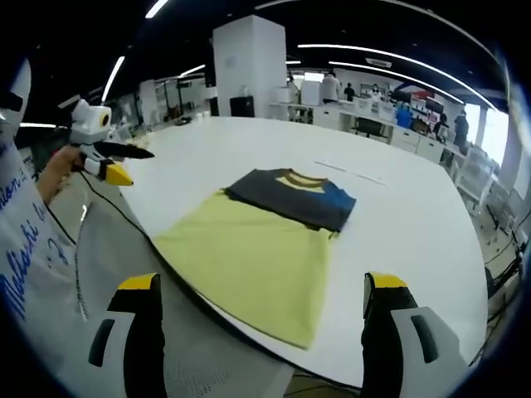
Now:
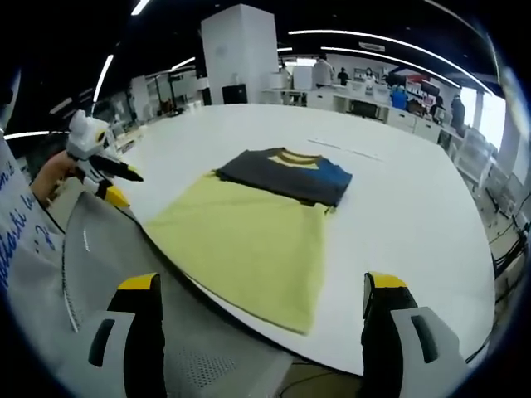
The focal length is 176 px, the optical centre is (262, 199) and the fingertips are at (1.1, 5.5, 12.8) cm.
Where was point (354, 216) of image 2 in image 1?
[356, 241]
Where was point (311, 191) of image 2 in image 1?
[317, 215]
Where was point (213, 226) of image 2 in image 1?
[223, 245]
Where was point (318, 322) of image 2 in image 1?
[320, 337]
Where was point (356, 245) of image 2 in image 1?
[357, 269]
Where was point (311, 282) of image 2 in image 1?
[314, 301]
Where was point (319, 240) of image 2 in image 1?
[323, 264]
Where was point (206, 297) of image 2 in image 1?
[211, 310]
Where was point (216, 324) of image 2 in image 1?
[220, 335]
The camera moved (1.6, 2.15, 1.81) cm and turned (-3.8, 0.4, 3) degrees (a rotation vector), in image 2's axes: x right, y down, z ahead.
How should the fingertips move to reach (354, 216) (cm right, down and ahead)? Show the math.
Same point in image 1: (356, 241)
Lens distortion: too large to triangulate
Estimated depth: about 30.9 cm
Right of the camera: about 18.1 cm
Down from the camera: about 3.4 cm
From the fingertips = (right, down, depth) - fingertips = (18.1, 3.4, 30.9) - (1.1, 5.5, 12.8) = (17.0, -2.1, 18.1) cm
Between the fingers? no
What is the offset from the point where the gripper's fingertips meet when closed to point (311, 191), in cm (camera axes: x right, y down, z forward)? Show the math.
Same point in image 1: (317, 215)
Lens distortion: small
With the camera's turn undone = (317, 215) rotated by (3.8, -0.4, -3) degrees = (316, 200)
Disparity in y = 200 - 191 = 9 px, too small to triangulate
Estimated depth: about 36.5 cm
Right of the camera: about 10.5 cm
Down from the camera: about -1.8 cm
From the fingertips = (right, down, depth) - fingertips = (10.5, -1.8, 36.5) - (1.1, 5.5, 12.8) = (9.4, -7.3, 23.7) cm
Between the fingers? no
